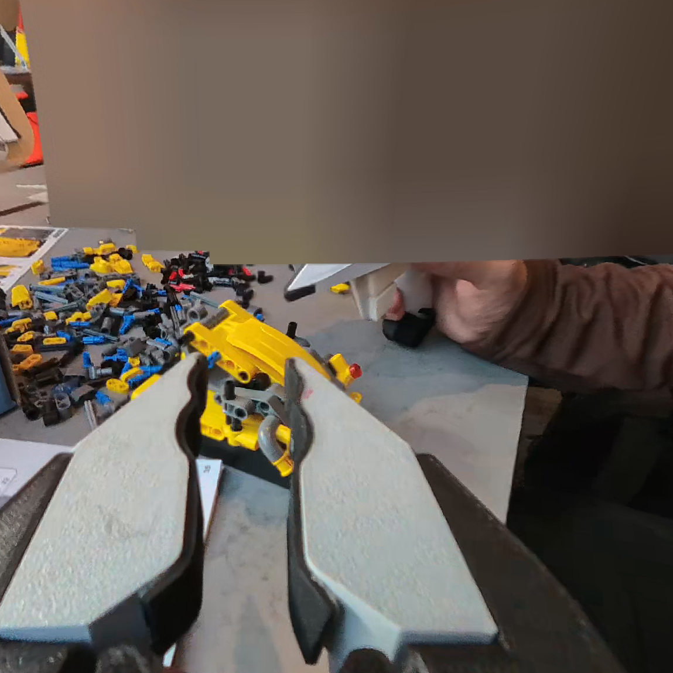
Prompt: Determine whether the surface at (55, 357) is positioned farther from the camera than the surface at (1, 211).
Response: no

Prompt: What's the distance from my viewpoint to the surface at (14, 174)? Write numbers in words.
Response: six hundred eighty millimetres

Prompt: What's the camera's distance to the surface at (283, 424)? Write numbers in words.
Response: two hundred thirteen millimetres

